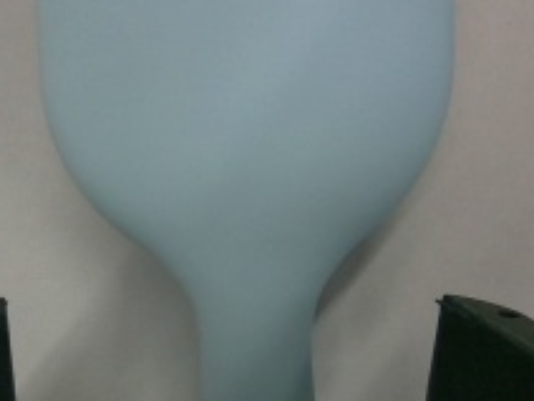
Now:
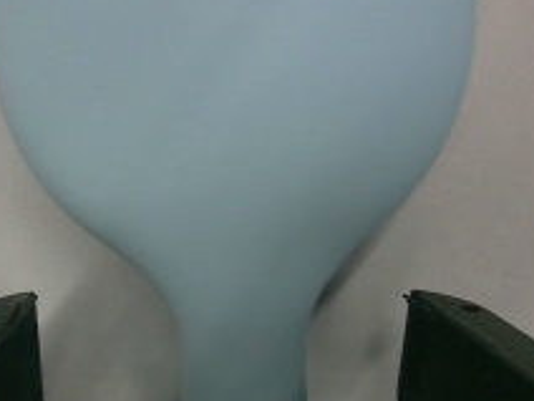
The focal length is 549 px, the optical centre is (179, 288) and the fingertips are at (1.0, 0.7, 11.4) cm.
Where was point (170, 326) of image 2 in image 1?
[188, 328]
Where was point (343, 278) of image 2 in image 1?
[348, 280]
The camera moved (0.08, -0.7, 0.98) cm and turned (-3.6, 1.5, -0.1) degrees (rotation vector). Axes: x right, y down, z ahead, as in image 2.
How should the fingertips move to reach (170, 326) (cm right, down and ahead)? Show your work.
In image 1: (188, 328)
Lens distortion: small
Corrected for the turn = (188, 328) rotated by (3.6, -1.5, 0.1) degrees = (174, 293)
Parallax in y = 293 - 326 = -33 px
Pixels from centre = 293 - 288 = 5 px
Depth = (focal length × move down - pixels from centre × move ahead) / parallax = (549 × (-0.7) - 5 × 0.98) / (-33) = (-384.3 - 4.9) / (-33) = -389.2 / (-33) = 11.8 cm
Right of the camera = (x - centre x) × depth / focal length = (170 - 179) × 11.8 / 549 = -0.2 cm
Down from the camera = (y - centre y) × depth / focal length = (326 - 288) × 11.8 / 549 = 0.8 cm
From the fingertips = (right, down, depth) - fingertips = (-0.2, 0.8, 11.8) - (1.0, 0.7, 11.4) = (-1.2, 0.1, 0.4) cm
Between the fingers? yes
